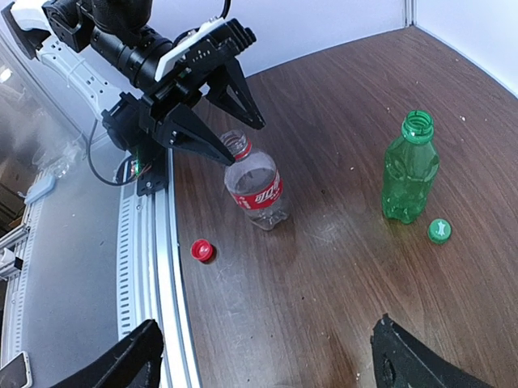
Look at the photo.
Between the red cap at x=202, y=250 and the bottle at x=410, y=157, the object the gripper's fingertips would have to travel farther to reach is the red cap.
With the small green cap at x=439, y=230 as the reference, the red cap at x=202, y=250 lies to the left in the picture.
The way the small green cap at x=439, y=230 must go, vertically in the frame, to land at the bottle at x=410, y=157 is up.
